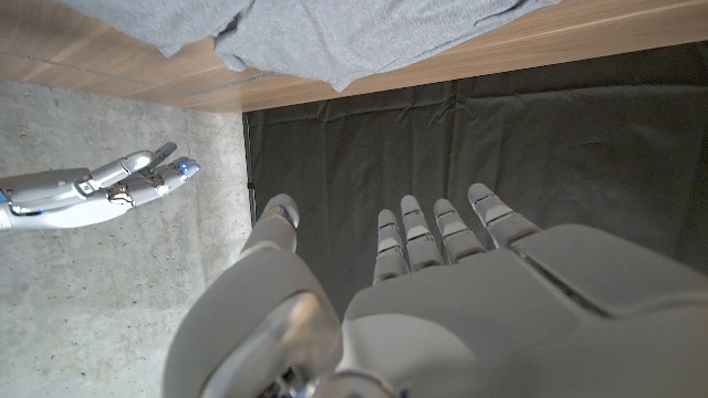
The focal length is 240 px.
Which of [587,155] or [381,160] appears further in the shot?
[381,160]

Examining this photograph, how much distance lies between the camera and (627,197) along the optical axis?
0.474 meters

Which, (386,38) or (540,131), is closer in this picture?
(386,38)

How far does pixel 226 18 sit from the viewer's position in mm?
308

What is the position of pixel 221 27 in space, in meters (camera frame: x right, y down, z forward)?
(-0.178, -0.227, 0.328)

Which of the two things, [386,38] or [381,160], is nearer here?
[386,38]

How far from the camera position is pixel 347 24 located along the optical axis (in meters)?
0.324

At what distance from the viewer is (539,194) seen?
1.772 ft

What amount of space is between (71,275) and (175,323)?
13.41 inches

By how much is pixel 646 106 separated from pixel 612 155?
8.7 cm

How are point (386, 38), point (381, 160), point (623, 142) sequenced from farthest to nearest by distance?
point (381, 160) > point (623, 142) > point (386, 38)

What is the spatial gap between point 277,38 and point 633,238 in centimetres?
72.4

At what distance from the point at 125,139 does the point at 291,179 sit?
53.0cm

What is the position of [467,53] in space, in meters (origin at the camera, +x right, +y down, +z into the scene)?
(0.206, -0.265, 0.448)

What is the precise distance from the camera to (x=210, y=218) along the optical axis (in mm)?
999

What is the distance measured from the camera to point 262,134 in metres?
0.944

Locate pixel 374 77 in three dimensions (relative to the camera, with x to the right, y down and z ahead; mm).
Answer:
(45, -285, 570)

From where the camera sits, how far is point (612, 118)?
0.471 m

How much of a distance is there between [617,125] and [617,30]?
175 mm

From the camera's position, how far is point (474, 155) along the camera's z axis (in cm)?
59.2

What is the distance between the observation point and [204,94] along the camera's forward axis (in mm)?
713

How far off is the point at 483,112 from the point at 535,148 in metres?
0.133

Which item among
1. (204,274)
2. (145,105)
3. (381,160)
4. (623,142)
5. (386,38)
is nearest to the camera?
(386,38)
